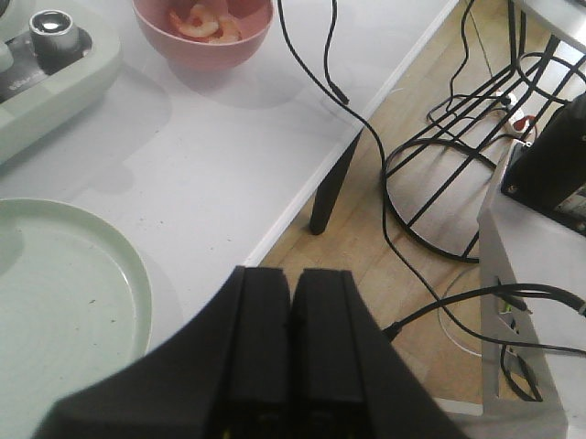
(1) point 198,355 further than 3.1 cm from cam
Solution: yes
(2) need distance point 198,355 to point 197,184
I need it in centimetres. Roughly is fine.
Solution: Straight line: 32 cm.
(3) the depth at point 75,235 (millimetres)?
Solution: I'd estimate 329 mm.
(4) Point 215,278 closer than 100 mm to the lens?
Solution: no
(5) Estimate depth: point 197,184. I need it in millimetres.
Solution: Maybe 384 mm.
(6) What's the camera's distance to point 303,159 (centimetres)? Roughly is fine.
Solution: Maybe 42 cm.
